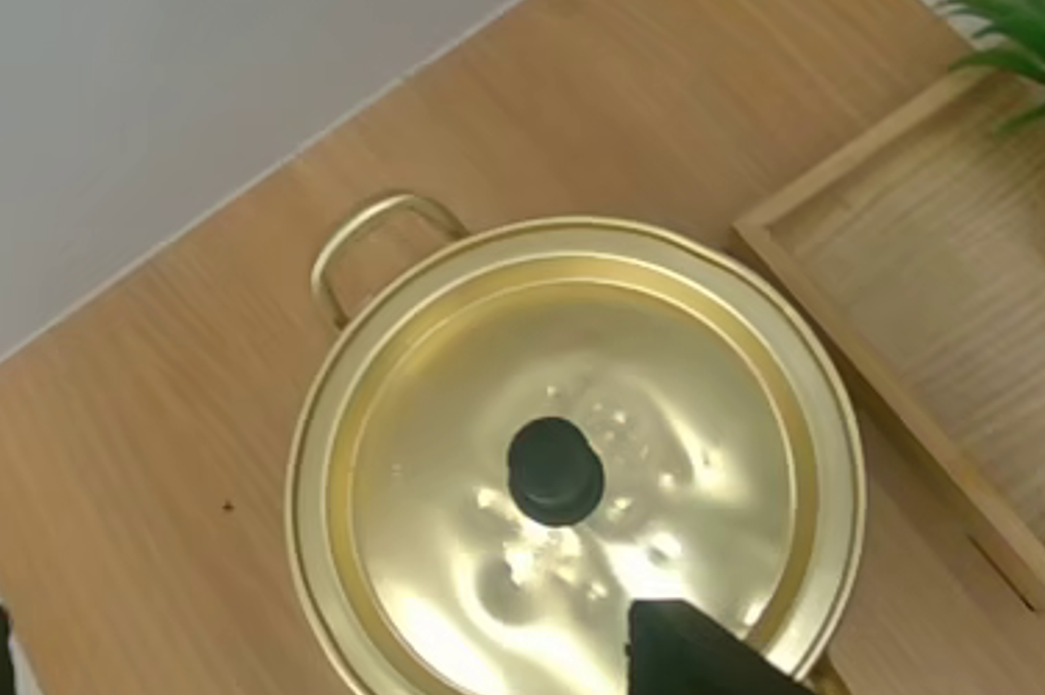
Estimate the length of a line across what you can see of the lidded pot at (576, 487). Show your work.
True span ~ 16.8 cm
Opposite edges: (290, 465), (861, 539)
Span in pixels = sqrt((861 - 290)**2 + (539 - 465)**2) = 576 px
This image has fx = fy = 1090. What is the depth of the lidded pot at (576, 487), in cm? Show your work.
Depth = focal length * true span / span in pixels = 1090 * 16.8 / 576 = 31.8 cm
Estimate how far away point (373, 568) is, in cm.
33.0
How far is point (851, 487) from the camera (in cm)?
30.0
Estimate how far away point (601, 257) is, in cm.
33.8
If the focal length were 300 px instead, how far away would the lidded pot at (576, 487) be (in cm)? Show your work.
Depth = focal length * true span / span in pixels = 300 * 16.8 / 576 = 8.8 cm
